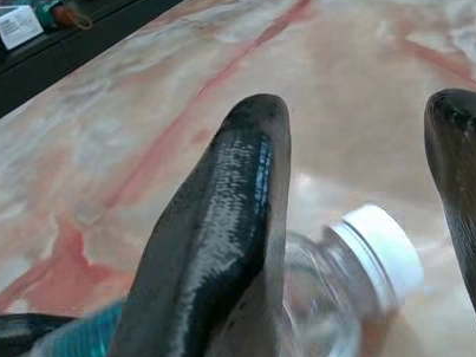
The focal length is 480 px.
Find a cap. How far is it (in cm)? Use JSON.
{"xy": [375, 237], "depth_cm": 14.0}
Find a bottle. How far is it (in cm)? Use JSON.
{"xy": [349, 278], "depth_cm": 14.0}
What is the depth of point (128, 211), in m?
0.227
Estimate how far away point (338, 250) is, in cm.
14.1
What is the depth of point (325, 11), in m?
0.364
